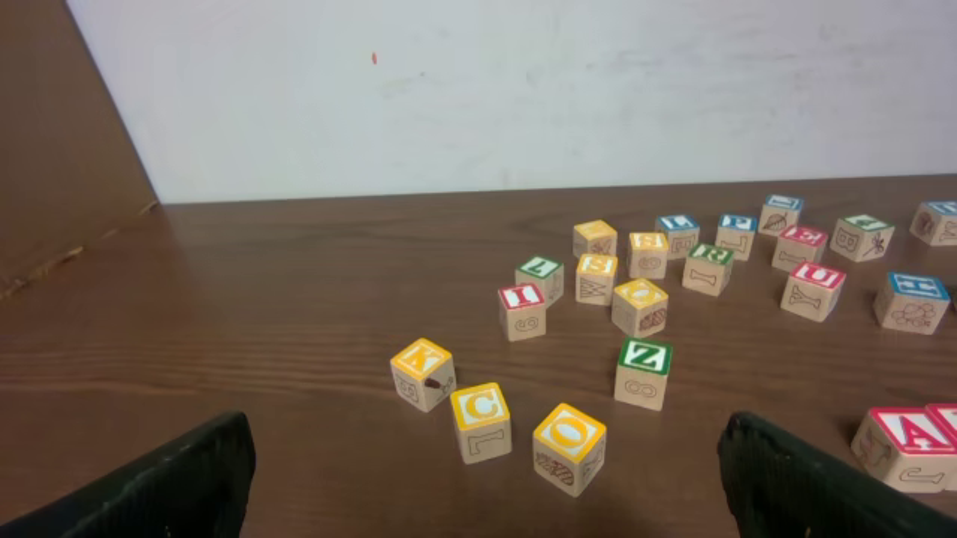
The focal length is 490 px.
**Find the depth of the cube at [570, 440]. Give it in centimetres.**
25.3 centimetres

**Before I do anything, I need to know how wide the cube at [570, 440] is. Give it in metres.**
0.039 metres

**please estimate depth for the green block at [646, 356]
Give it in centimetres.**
30.0 centimetres

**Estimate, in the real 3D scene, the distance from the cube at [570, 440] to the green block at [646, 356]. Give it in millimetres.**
81 millimetres

